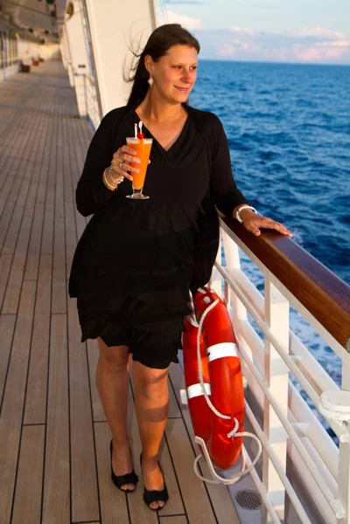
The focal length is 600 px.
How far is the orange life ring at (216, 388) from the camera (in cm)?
122.4
